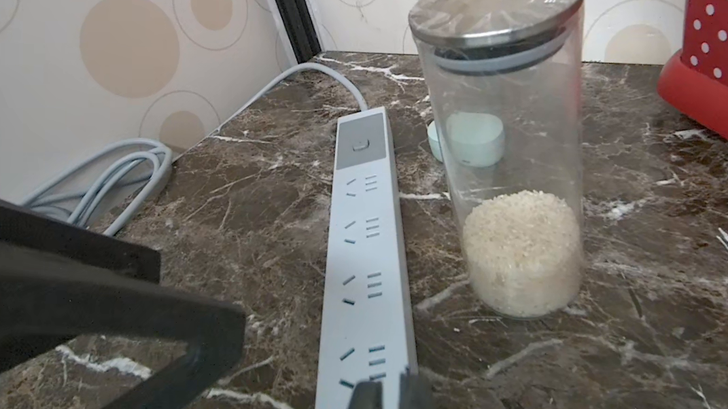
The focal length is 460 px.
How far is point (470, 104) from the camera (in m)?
0.181
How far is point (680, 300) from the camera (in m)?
0.229
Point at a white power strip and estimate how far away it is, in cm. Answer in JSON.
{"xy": [368, 342], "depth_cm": 21.7}
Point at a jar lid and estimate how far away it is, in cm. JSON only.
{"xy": [508, 5], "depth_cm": 16.8}
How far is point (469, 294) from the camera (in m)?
0.262
